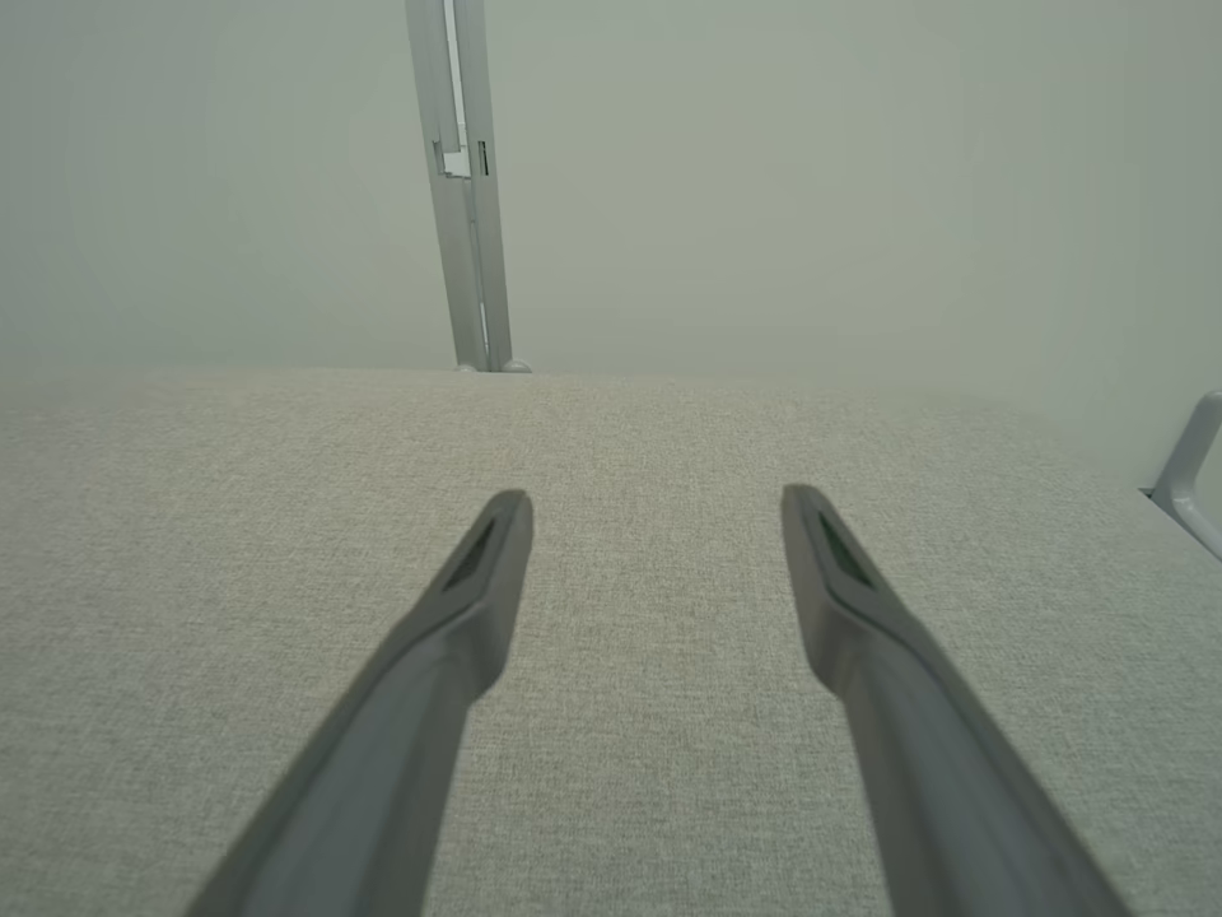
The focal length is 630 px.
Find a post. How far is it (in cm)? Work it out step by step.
Position in the image: (461, 192)
Edges: (430, 189), (498, 181)
Size in the image = √((498 - 430)² + (189 - 181)²) = 68 px
Physical size ≈ 7.9 cm
Depth = focal length × physical size / size in the image = 630 × 7.9 / 68 = 73.2 cm
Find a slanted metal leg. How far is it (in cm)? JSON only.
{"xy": [1193, 446], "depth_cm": 86.4}
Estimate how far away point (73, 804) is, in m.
0.194
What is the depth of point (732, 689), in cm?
23.8
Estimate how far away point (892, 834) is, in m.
0.065
